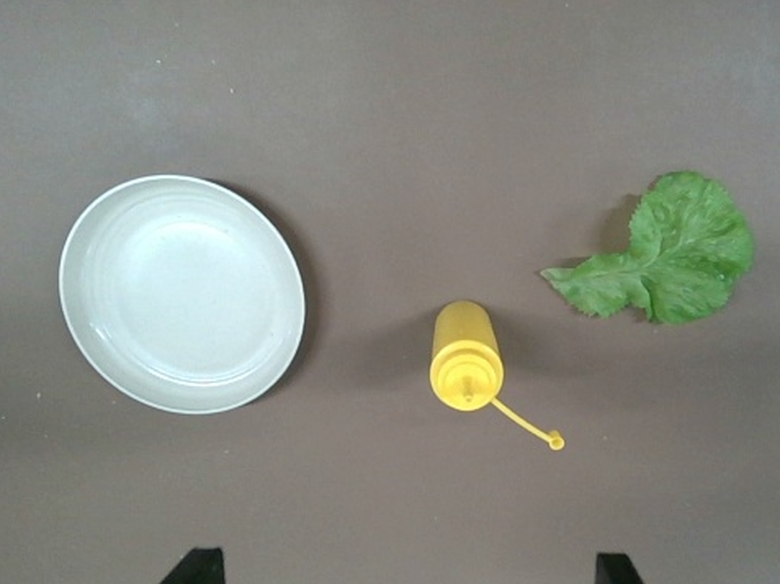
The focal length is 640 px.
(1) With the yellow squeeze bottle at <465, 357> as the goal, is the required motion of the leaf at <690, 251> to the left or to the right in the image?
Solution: left
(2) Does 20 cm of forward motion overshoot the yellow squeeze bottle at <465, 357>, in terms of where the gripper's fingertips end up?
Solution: No.
